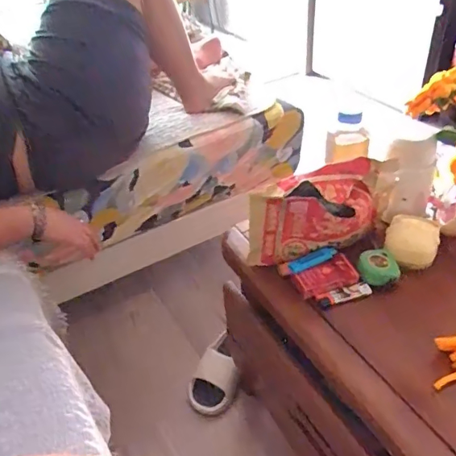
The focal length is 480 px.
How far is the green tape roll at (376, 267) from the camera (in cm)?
75.2
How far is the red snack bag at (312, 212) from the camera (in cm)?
75.7
